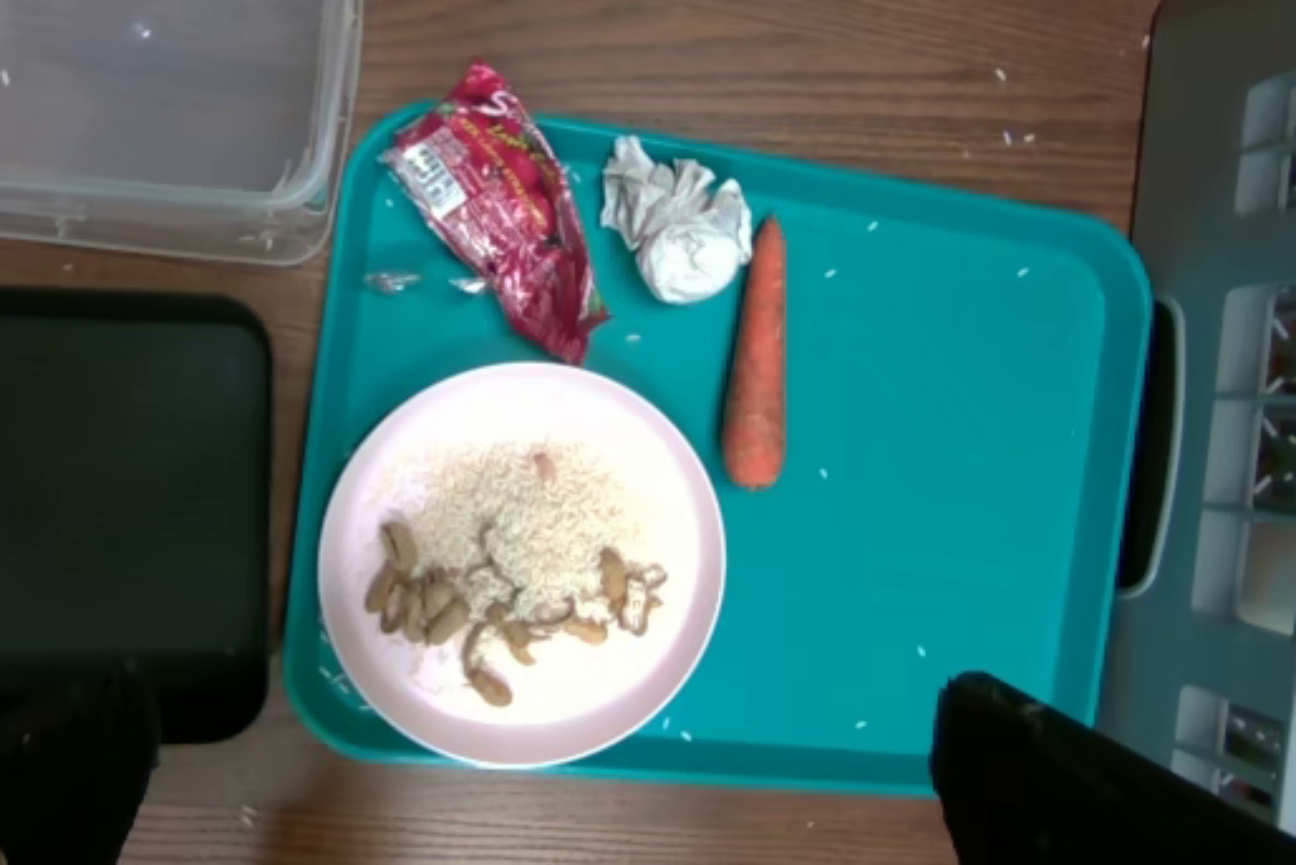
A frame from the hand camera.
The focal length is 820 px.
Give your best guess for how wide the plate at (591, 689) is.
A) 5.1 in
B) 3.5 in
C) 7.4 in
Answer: C
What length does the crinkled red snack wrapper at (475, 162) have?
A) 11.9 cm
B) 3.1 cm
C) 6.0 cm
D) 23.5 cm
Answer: A
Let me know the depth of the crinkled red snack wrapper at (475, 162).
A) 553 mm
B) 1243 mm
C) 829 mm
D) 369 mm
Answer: D
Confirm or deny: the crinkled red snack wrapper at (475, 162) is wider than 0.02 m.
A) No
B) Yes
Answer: B
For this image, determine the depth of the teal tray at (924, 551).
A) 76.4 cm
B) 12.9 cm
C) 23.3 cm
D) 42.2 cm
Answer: D
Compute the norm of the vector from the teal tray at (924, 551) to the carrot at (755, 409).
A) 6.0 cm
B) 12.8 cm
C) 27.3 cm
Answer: B
